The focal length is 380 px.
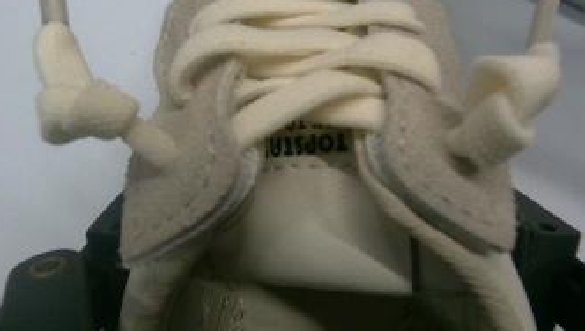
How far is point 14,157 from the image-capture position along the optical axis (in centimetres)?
12.1

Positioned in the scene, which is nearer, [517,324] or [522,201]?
[517,324]

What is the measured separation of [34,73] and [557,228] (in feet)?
0.52

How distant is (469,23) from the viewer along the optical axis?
0.13m

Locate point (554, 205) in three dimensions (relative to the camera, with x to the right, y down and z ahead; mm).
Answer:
(76, 12, 114)

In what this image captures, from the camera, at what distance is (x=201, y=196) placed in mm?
52

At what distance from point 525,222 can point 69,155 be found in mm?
127

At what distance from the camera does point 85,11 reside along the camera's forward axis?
13.6cm

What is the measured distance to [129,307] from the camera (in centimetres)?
6.0

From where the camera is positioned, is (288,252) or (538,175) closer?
(288,252)

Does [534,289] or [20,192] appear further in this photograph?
[20,192]

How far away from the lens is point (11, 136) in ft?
0.40

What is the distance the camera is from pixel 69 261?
0.219 feet

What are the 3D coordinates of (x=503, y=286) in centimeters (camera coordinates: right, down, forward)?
(2.9, 1.7, 5.4)

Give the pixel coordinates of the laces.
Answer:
(81, 101)

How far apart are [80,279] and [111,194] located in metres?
0.06

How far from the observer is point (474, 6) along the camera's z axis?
0.13 metres
